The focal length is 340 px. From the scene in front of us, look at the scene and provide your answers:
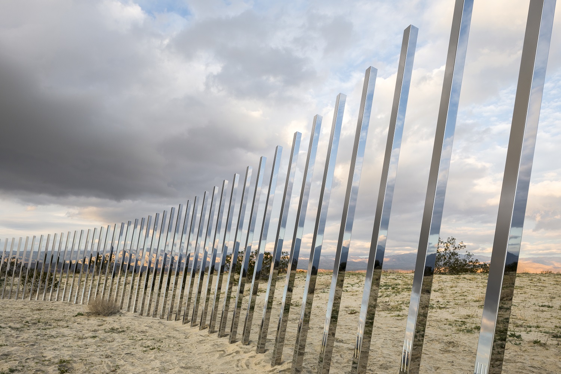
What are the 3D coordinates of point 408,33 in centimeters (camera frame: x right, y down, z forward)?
(121, -146, 318)

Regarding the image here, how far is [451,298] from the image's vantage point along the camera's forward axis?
10.0 m

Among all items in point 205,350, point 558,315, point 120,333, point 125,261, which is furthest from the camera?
point 125,261

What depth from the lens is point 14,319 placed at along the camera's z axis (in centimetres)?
710

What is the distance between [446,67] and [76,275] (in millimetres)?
18319

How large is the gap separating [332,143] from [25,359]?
16.1 ft

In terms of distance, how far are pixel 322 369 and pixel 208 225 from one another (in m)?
4.60

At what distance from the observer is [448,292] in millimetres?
10727

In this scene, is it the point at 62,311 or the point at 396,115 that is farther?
the point at 62,311

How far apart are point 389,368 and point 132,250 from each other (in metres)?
8.06

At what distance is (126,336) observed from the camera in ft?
19.6

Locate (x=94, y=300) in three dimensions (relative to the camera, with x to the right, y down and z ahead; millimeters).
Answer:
(-4548, 2771, 8219)

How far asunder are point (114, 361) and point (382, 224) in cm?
416

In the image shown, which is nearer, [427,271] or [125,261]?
[427,271]

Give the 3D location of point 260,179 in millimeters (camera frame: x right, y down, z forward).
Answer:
(-377, -142, 6211)

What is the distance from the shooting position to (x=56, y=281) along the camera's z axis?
12.4 metres

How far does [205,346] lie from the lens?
5.36 m

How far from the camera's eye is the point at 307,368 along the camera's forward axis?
4297 mm

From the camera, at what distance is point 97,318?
7637 mm

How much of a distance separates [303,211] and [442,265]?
12987mm

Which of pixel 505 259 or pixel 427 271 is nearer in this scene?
pixel 505 259

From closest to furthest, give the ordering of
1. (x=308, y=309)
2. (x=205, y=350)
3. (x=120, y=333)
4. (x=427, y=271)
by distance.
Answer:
(x=427, y=271) → (x=308, y=309) → (x=205, y=350) → (x=120, y=333)

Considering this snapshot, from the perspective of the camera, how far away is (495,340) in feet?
6.22
